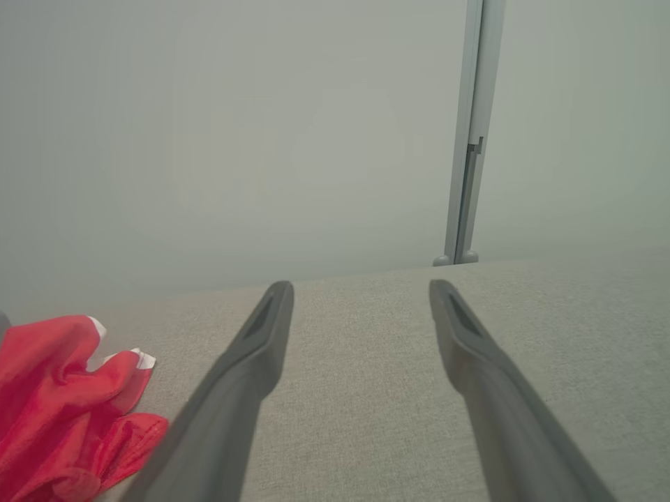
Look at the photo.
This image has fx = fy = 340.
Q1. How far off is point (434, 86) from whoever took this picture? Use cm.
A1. ~63.7 centimeters

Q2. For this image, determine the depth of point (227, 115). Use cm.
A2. ~62.3 centimeters

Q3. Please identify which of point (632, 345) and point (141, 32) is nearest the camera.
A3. point (632, 345)

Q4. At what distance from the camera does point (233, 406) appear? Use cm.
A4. ~6.8 centimeters

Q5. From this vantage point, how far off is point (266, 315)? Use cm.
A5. ~9.1 centimeters

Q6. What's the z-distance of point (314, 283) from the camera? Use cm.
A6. ~47.0 centimeters

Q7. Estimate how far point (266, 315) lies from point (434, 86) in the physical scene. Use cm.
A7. ~66.7 centimeters

